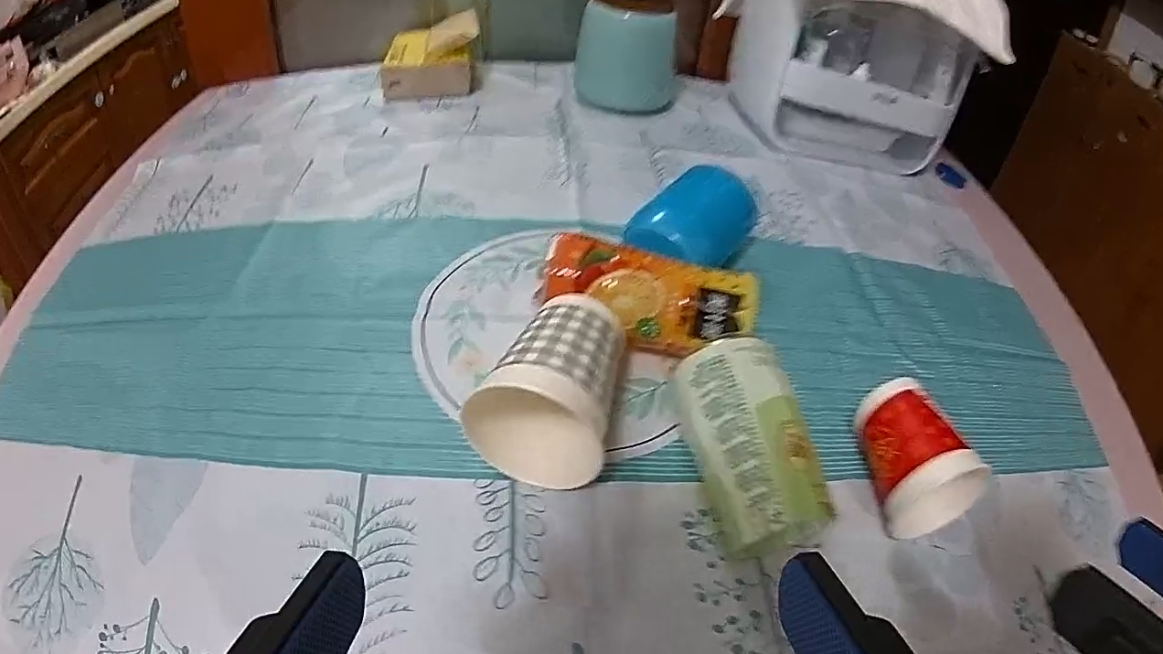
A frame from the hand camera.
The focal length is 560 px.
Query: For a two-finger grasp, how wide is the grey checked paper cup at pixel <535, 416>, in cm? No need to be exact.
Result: About 6 cm.
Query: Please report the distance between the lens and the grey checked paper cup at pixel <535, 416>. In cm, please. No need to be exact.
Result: About 26 cm.
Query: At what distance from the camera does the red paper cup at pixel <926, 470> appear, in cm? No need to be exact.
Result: About 25 cm.
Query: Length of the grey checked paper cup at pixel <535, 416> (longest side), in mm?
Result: About 101 mm.
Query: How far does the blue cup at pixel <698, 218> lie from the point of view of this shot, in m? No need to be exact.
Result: About 0.36 m.
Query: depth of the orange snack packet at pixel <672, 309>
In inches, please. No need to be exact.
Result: About 12 in.
